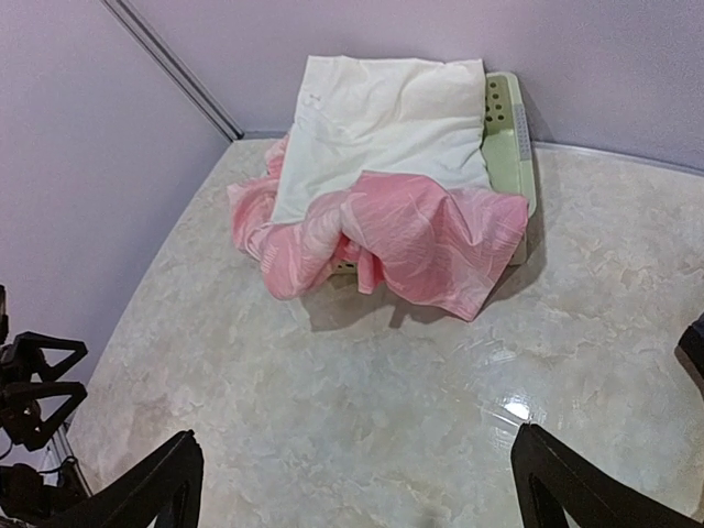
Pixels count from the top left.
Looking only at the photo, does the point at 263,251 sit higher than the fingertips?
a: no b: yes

b: yes

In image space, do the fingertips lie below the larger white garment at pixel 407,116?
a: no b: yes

b: yes

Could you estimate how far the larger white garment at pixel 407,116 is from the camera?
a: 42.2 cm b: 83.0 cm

a: 42.2 cm

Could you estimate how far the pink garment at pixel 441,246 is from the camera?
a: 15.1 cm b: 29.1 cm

b: 29.1 cm

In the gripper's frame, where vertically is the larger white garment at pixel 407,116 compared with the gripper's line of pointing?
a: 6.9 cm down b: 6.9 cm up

b: 6.9 cm up

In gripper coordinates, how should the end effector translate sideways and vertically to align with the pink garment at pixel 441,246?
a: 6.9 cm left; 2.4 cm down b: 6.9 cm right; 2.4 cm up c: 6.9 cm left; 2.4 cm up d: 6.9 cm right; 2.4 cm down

d: 6.9 cm right; 2.4 cm down

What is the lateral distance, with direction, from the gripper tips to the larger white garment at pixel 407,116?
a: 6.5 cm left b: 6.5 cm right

b: 6.5 cm right

